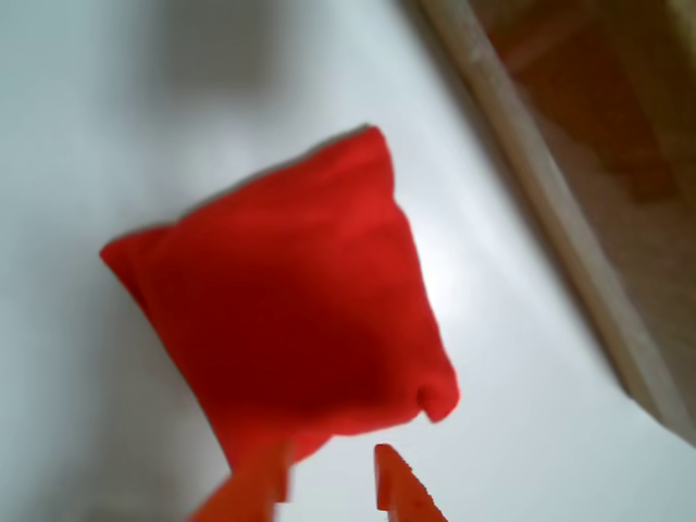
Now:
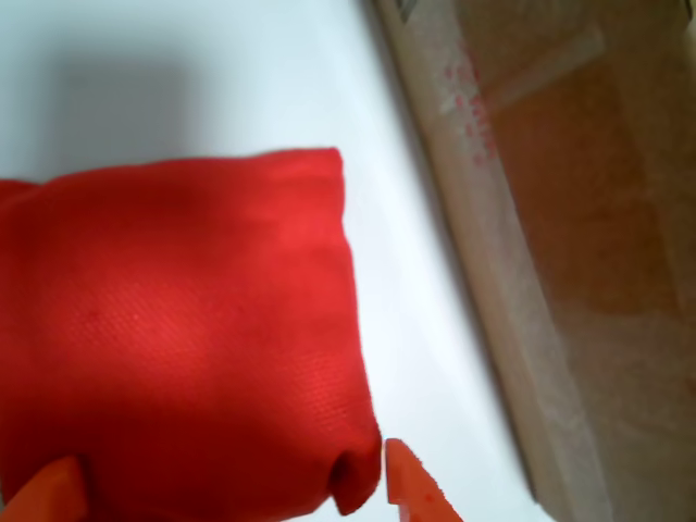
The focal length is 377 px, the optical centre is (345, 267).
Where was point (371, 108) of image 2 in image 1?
[408, 64]
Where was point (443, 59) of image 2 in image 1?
[462, 13]
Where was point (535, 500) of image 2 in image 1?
[627, 394]
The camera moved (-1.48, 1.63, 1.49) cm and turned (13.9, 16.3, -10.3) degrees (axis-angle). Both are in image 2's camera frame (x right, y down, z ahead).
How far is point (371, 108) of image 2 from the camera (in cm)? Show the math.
In image 1: (408, 64)
Lens distortion: small
Corrected for the turn = (408, 64) rotated by (-13.9, -16.3, 10.3) degrees = (323, 176)
Disparity in y = 176 - 108 = 68 px
Pixels from centre = 176 - 267 = -91 px
Depth = (focal length * move down - pixels from centre * move ahead) / disparity = (377 * 1.63 - (-91) * 1.49) / 68 = (614.51 - (-135.59)) / 68 = 750.1 / 68 = 11.0 cm
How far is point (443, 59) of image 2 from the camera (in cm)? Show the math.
In image 1: (462, 13)
Lens distortion: small
Corrected for the turn = (462, 13) rotated by (-13.9, -16.3, 10.3) degrees = (374, 150)
Disparity in y = 150 - 59 = 91 px
Pixels from centre = 150 - 267 = -117 px
Depth = (focal length * move down - pixels from centre * move ahead) / disparity = (377 * 1.63 - (-117) * 1.49) / 91 = (614.51 - (-174.33)) / 91 = 788.84 / 91 = 8.7 cm
